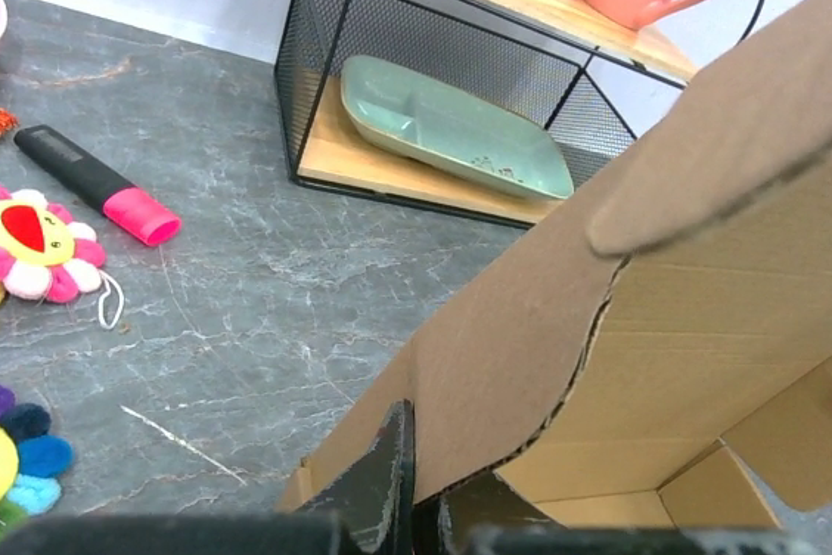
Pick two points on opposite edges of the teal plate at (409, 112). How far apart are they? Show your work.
True span ≈ 21.8 cm
Endpoints: (341, 88), (568, 172)
Span in pixels = √((568 - 341)² + (172 - 88)²) = 242 px
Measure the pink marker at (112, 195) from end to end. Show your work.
True span ≈ 10.8 cm
Endpoints: (20, 131), (171, 236)
Span in pixels = √((171 - 20)² + (236 - 131)²) = 184 px
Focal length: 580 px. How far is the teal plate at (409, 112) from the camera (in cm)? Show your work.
Depth = focal length · true span / span in pixels = 580 · 21.8 / 242 = 52.2 cm
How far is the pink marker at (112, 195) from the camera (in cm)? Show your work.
Depth = focal length · true span / span in pixels = 580 · 10.8 / 184 = 34.0 cm
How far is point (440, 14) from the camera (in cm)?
51.4
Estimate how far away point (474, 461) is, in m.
0.090
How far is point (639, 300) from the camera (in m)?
0.199
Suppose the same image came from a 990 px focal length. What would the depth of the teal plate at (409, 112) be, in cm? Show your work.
Depth = focal length · true span / span in pixels = 990 · 21.8 / 242 = 89.2 cm
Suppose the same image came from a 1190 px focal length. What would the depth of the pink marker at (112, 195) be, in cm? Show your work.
Depth = focal length · true span / span in pixels = 1190 · 10.8 / 184 = 69.8 cm
